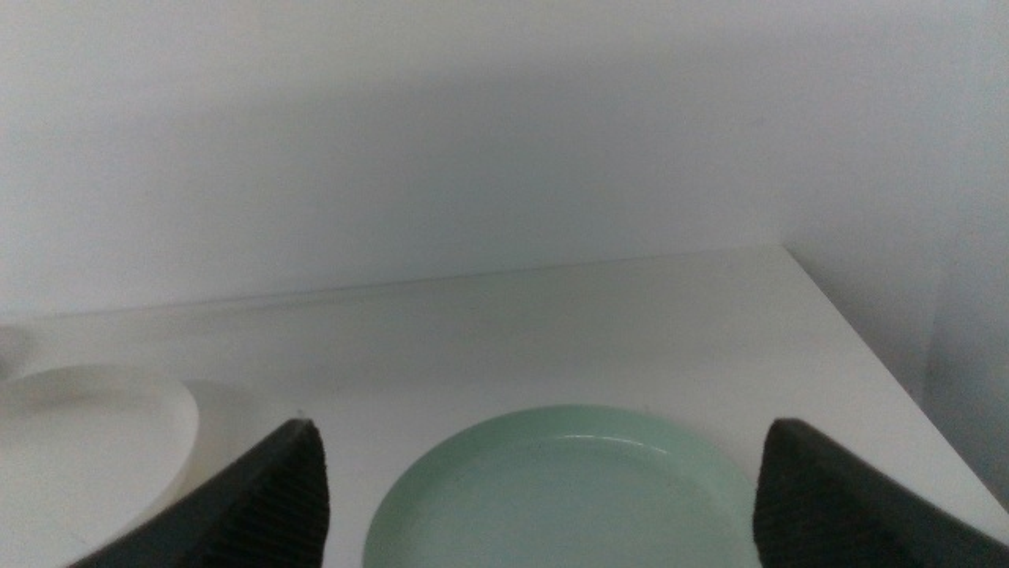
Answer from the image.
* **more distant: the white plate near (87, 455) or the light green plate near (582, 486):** white plate
